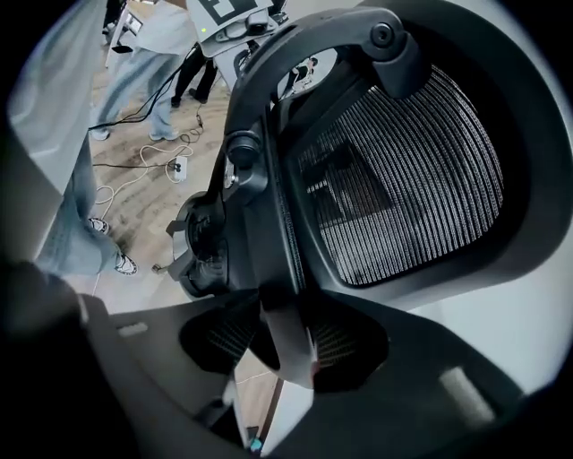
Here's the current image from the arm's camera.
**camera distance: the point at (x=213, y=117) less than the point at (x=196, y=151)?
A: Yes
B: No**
B

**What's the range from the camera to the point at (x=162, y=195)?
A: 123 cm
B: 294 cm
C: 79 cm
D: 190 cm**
C

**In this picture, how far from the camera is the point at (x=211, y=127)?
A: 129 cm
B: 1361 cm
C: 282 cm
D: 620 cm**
A

